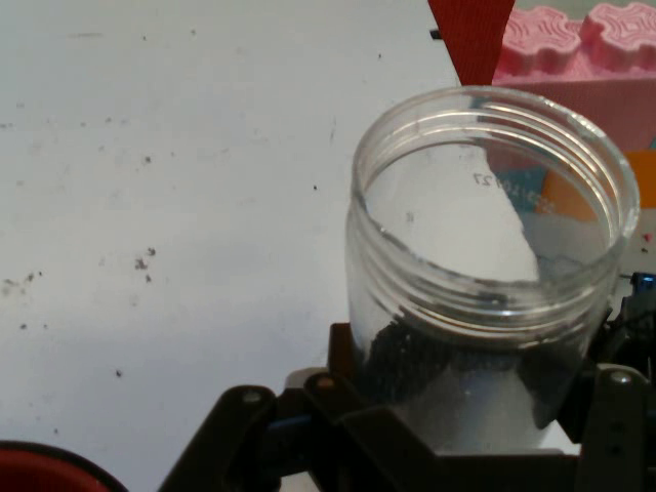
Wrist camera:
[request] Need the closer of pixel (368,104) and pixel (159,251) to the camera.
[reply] Pixel (159,251), it seems.
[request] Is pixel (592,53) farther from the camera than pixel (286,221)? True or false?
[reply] true
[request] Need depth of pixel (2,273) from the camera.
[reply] I'd estimate 0.367 m.
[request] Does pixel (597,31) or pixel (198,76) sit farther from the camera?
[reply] Pixel (597,31) sits farther back.
